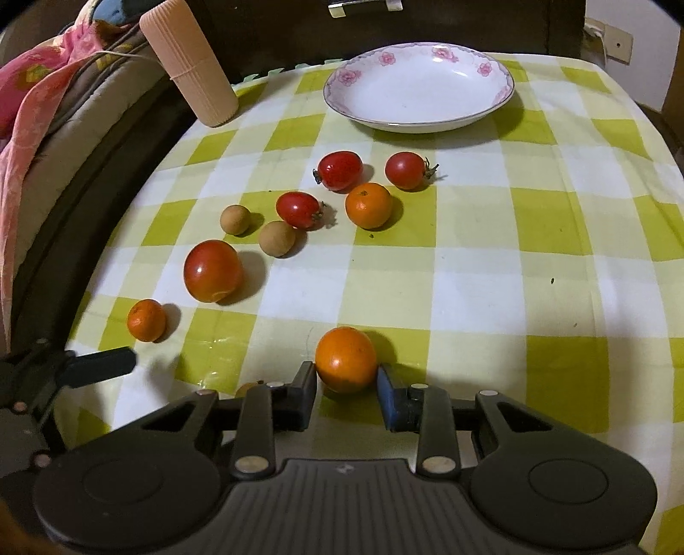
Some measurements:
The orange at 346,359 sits 13.5 cm from the camera.
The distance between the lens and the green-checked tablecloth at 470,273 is 18.6 cm.
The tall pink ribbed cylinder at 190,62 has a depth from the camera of 25.2 cm.
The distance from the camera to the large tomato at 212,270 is 19.2 cm.
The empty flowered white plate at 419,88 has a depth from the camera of 27.2 cm.
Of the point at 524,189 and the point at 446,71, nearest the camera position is the point at 524,189.
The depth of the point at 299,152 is 27.6 cm.
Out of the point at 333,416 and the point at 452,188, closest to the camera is the point at 333,416.
